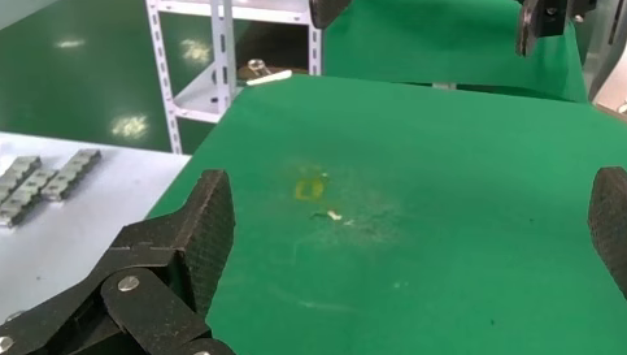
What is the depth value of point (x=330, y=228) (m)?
0.596
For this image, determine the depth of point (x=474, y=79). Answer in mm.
1378
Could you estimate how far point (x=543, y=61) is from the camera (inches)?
49.6
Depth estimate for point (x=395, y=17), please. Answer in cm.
133.9
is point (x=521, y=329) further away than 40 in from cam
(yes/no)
No
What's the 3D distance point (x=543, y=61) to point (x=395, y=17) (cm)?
36.6
